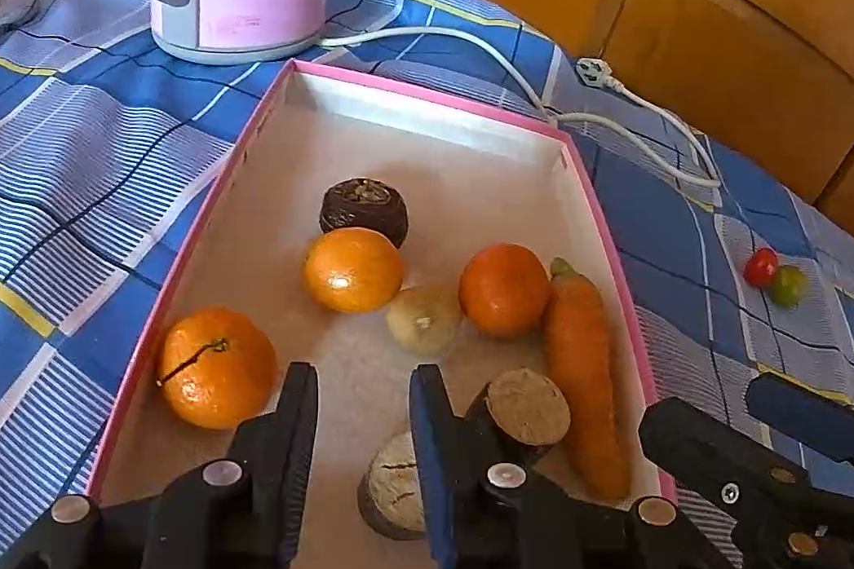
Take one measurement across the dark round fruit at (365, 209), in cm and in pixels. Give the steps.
Real size ≈ 3.8 cm
Edges: (323, 200), (407, 218)
Size in pixels = sqrt((407 - 323)^2 + (218 - 200)^2) = 86 px
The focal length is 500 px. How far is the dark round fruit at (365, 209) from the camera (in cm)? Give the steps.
Distance from the camera = focal length * real size / size in pixels = 500 * 3.8 / 86 = 22.1 cm
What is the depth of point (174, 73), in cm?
32.5
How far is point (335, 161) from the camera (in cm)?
27.5
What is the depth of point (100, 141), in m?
0.258
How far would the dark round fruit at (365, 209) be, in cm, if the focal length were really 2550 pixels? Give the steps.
Distance from the camera = focal length * real size / size in pixels = 2550 * 3.8 / 86 = 112.7 cm
